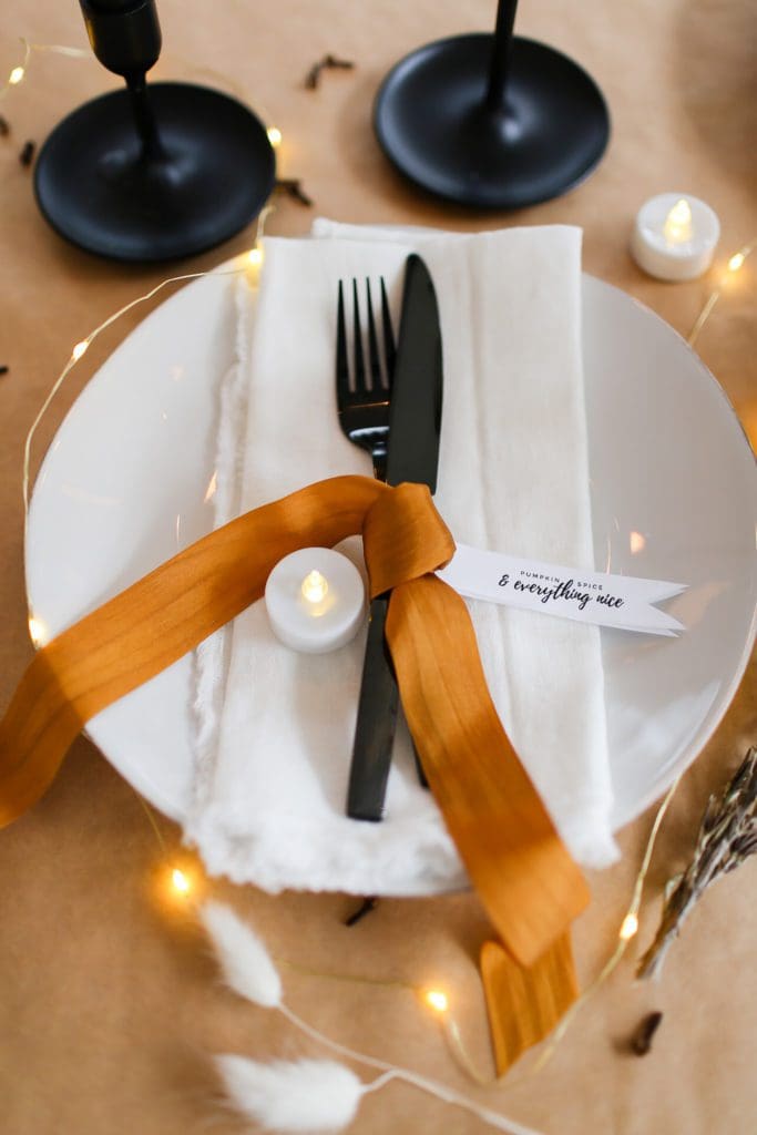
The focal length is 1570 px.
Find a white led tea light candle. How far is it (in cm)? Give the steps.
Location: (315, 601)
Endpoints: (315, 549), (316, 653)
Span in pixels = sqrt((316 - 315)**2 + (653 - 549)**2) = 104 px
Physical span ~ 3.8 cm
Depth = focal length * physical span / span in pixels = 1570 * 3.8 / 104 = 57.4 cm
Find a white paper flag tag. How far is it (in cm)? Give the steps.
Location: (563, 592)
Endpoints: (438, 571), (683, 625)
Span in pixels = sqrt((683 - 438)**2 + (625 - 571)**2) = 251 px
Physical span ~ 9.3 cm
Depth = focal length * physical span / span in pixels = 1570 * 9.3 / 251 = 58.2 cm
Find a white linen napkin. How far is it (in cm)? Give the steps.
Location: (481, 508)
Endpoints: (349, 889), (459, 235)
Span in pixels = sqrt((459 - 349)**2 + (889 - 235)**2) = 663 px
Physical span ~ 25.2 cm
Depth = focal length * physical span / span in pixels = 1570 * 25.2 / 663 = 59.7 cm
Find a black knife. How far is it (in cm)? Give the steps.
Location: (402, 467)
Endpoints: (366, 816), (420, 257)
Span in pixels = sqrt((420 - 366)**2 + (816 - 257)**2) = 562 px
Physical span ~ 21.8 cm
Depth = focal length * physical span / span in pixels = 1570 * 21.8 / 562 = 60.9 cm
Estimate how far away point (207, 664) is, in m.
0.58
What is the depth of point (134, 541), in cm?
60.2
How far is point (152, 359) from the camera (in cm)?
63.7
